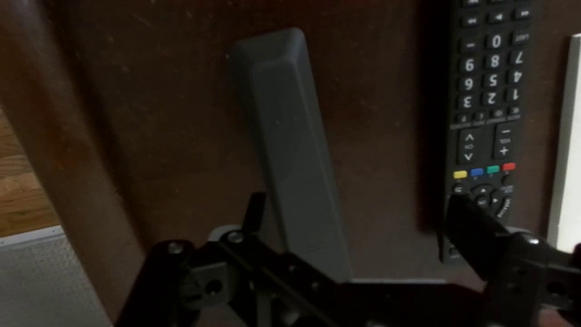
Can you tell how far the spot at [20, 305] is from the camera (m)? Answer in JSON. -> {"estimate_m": 1.082}
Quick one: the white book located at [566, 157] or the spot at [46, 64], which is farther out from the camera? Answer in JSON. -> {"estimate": "white book located at [566, 157]"}
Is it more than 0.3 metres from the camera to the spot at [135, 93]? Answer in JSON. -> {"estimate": false}
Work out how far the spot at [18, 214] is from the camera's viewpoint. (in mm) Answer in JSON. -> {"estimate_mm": 952}
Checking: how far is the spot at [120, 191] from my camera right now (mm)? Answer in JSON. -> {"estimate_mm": 220}
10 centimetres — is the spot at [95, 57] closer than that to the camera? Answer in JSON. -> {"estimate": false}
